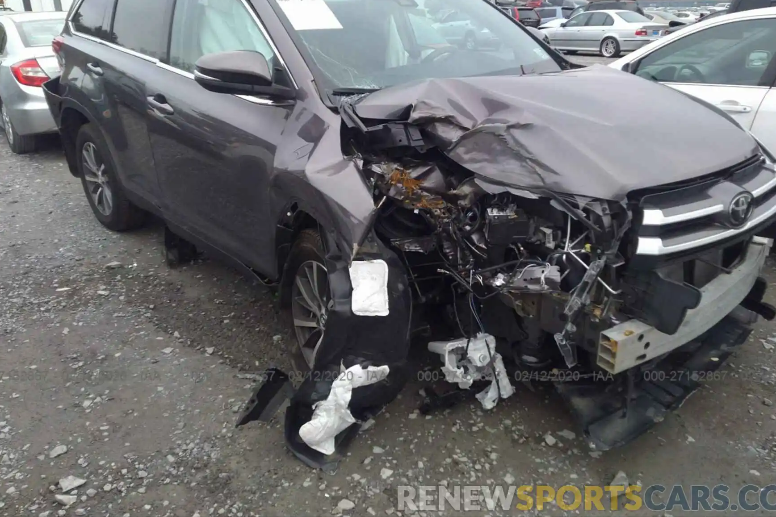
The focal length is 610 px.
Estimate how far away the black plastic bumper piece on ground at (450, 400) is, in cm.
278.1
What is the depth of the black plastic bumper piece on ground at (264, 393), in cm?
259.2
